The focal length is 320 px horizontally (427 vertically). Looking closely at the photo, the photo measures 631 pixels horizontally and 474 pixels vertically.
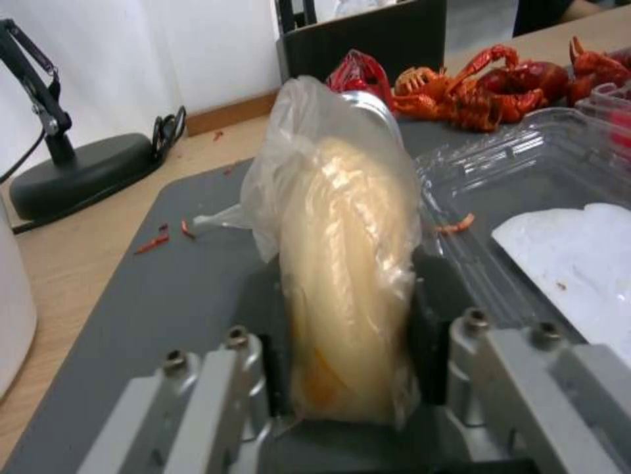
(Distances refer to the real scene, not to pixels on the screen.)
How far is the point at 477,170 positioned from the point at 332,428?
0.150 meters

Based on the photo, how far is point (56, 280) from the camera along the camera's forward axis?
0.704 ft

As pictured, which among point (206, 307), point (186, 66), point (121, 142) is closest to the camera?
point (206, 307)

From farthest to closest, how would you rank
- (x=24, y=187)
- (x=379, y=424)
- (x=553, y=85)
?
(x=24, y=187)
(x=553, y=85)
(x=379, y=424)

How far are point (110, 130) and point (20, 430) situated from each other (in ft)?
1.481

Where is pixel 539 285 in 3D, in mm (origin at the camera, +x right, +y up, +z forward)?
(86, -12, 121)

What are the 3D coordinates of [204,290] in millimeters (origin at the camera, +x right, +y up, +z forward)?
(-58, -19, 169)

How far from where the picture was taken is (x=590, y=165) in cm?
15.8

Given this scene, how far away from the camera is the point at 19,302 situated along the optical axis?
0.151m

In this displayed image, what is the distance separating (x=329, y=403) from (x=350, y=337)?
1.6 centimetres

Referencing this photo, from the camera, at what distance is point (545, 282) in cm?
12.1

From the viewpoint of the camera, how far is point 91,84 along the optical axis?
0.463 metres

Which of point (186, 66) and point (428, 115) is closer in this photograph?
point (428, 115)

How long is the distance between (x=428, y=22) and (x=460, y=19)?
2.430 m

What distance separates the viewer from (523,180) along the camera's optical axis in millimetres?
171

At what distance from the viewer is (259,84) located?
477mm

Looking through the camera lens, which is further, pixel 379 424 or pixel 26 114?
pixel 26 114

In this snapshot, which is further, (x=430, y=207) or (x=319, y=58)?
(x=319, y=58)

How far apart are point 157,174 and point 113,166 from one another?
4.3 cm

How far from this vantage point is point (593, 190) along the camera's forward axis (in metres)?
0.149

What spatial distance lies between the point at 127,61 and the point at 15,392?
42.7 centimetres

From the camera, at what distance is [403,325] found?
0.293 feet

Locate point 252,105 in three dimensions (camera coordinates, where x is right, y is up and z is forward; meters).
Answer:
(-0.092, 0.153, 0.475)
